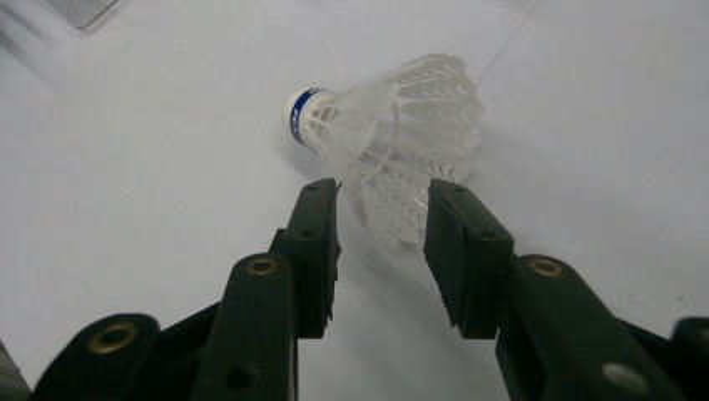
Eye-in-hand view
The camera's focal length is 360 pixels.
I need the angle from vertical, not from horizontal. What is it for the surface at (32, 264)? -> 90°
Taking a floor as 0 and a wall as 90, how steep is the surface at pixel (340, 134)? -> 27°
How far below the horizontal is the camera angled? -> 63°
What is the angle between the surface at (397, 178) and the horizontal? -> 27°
